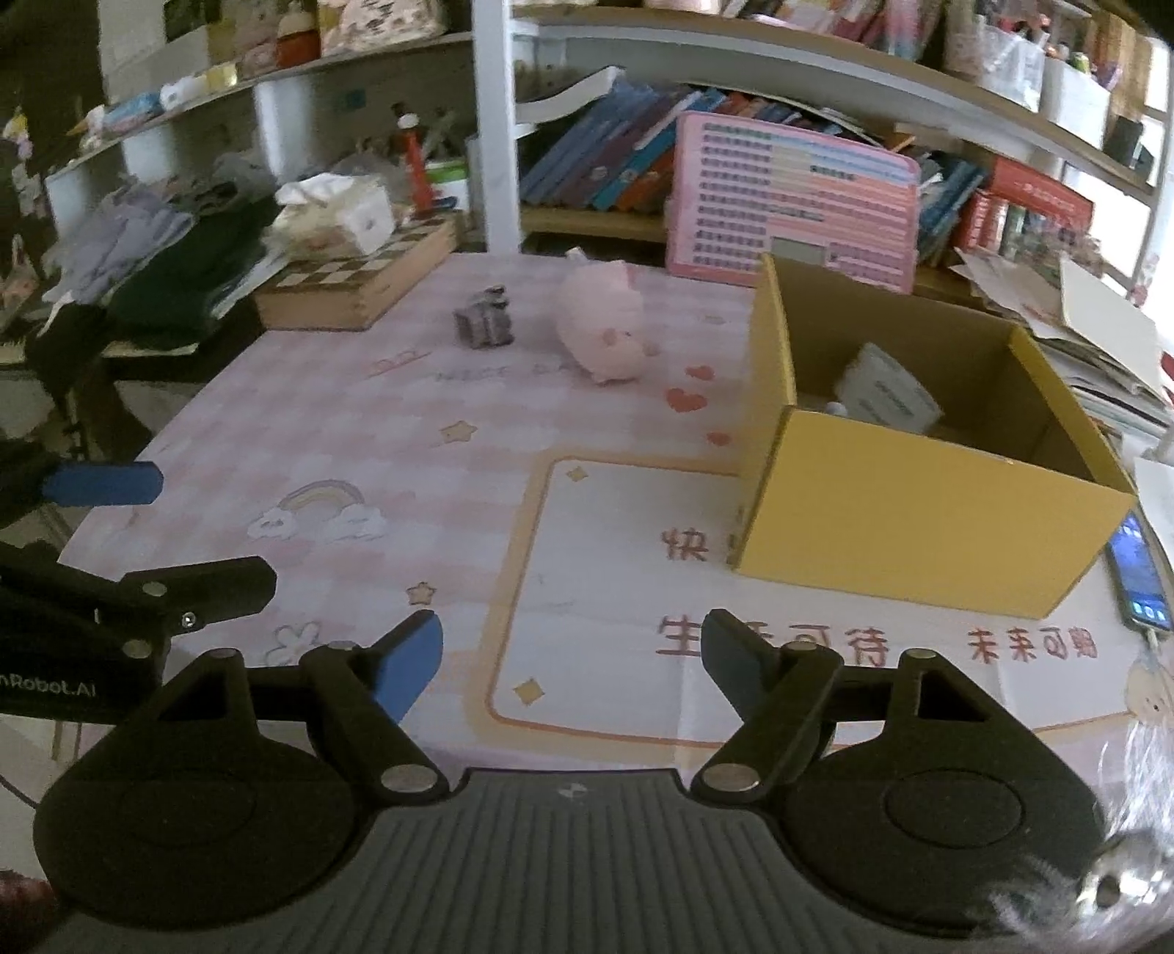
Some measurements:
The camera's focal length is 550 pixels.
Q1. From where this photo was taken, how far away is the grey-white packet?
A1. 33.0 centimetres

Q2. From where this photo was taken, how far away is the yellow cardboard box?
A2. 23.0 centimetres

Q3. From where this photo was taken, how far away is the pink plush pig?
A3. 40.3 centimetres

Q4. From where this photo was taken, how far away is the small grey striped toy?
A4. 45.6 centimetres

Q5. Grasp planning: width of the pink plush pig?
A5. 7.2 centimetres

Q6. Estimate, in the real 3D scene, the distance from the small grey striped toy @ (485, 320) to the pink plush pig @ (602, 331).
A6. 11.4 centimetres

